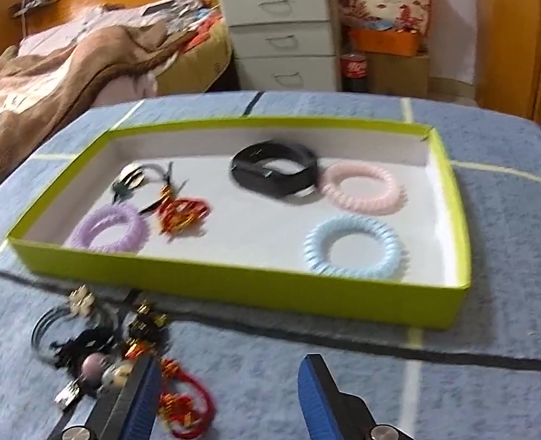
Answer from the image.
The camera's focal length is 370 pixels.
The lime-rimmed white tray at 230,283: more than 390 mm from the lens or not? Return a boolean.
Answer: false
What is the direct line distance between the lime-rimmed white tray at 230,283 and point 96,319 in mm? Number only.
Answer: 82
Would you say point 194,9 lies more than 2000 mm from where the camera is? Return a boolean.
Answer: false
Is point 96,319 more distant from the camera than 100 mm? Return a boolean.
Answer: true
Looking at this photo, what's the depth of point 145,402 in mm? Number only.
Answer: 89
Compute the depth of point 190,70 in camera coordinates. Answer in mm. Number only.
Answer: 1117
Work out which of point 518,245 and point 432,191 is closer to the camera.
Answer: point 518,245
